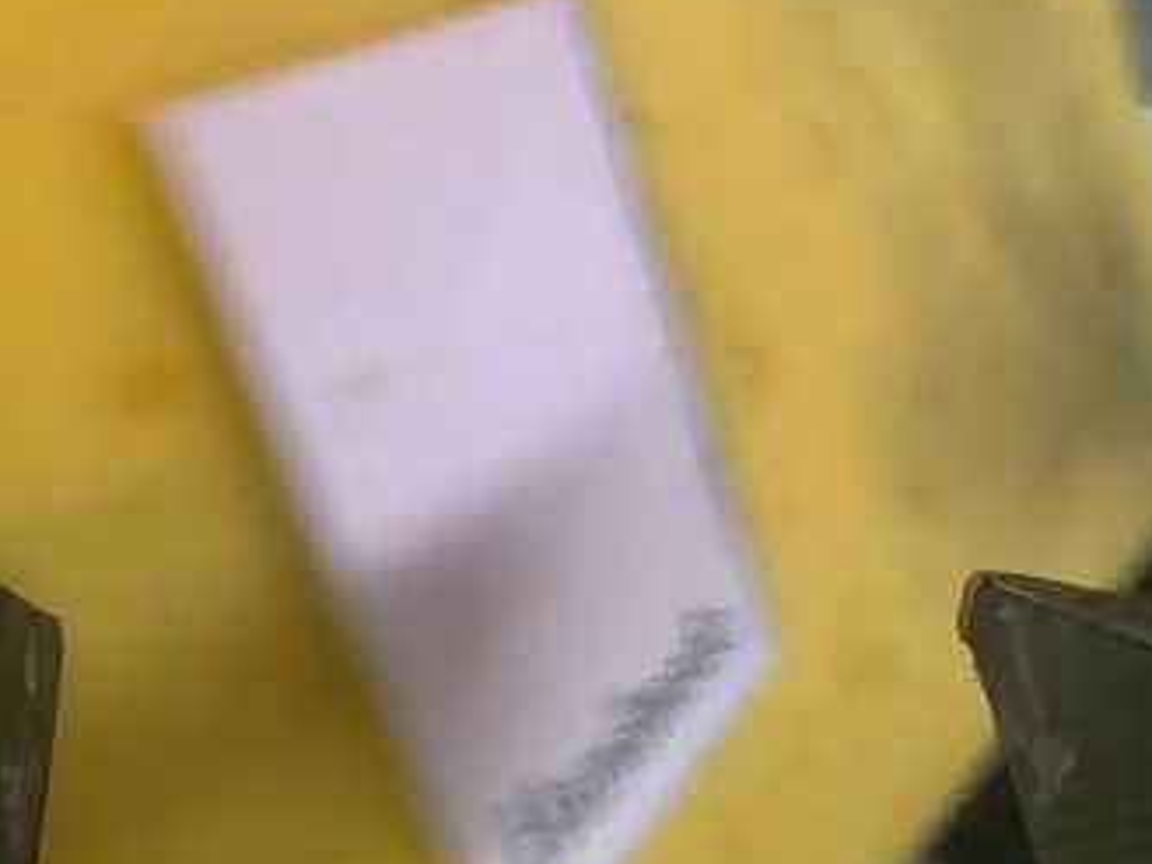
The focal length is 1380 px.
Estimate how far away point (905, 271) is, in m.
0.214
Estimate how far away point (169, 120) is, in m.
0.103
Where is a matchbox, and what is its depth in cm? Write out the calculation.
Pixel: (460, 425)
Endpoints: (354, 53), (647, 833)
Size in pixels = sqrt((647 - 354)**2 + (833 - 53)**2) = 833 px
Physical size ~ 8.0 cm
Depth = focal length * physical size / size in pixels = 1380 * 8.0 / 833 = 13.3 cm
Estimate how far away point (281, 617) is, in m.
0.106
